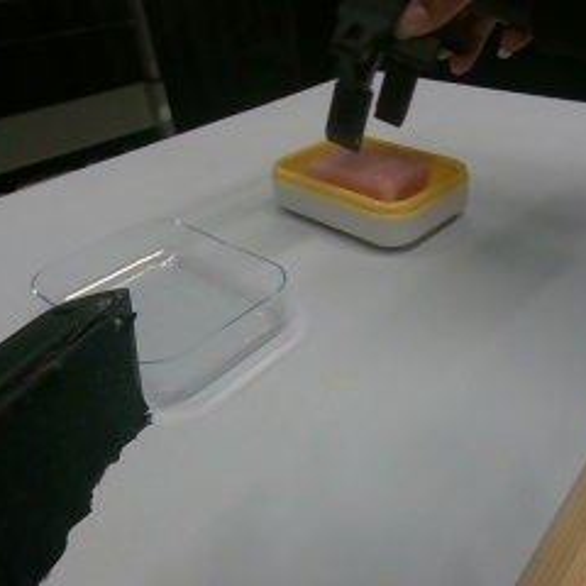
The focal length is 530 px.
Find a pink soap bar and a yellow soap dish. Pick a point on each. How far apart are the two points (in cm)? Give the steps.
Pink soap bar: pixel (379, 174), depth ≈ 35.8 cm
Yellow soap dish: pixel (389, 225), depth ≈ 33.6 cm
Offset across the image ≈ 3.8 cm
Depth offset = 35.8 - 33.6 = 2.2 cm
Straight-line distance = √(offset across the image² + depth offset²) = √(3.8² + 2.2²) = 4.4 cm
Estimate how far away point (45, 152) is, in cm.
168.1
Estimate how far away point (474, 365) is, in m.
0.263
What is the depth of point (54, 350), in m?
0.070
